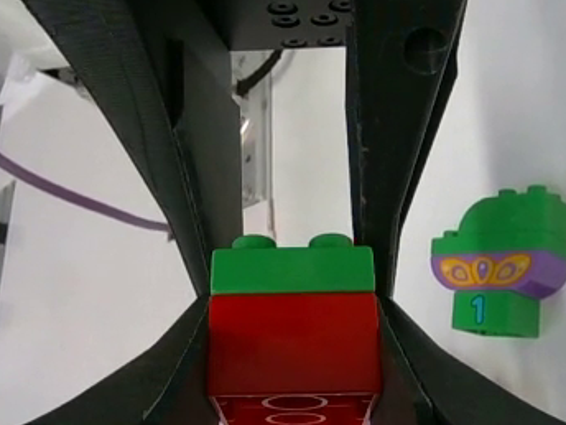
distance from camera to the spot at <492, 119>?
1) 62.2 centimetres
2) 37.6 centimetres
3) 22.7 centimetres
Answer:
2
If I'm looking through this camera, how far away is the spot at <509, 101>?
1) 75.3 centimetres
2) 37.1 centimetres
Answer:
2
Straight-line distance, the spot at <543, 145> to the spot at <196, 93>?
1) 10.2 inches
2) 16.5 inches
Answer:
1
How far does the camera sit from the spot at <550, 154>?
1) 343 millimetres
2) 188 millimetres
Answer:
1
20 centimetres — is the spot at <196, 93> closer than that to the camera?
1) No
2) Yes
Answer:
2
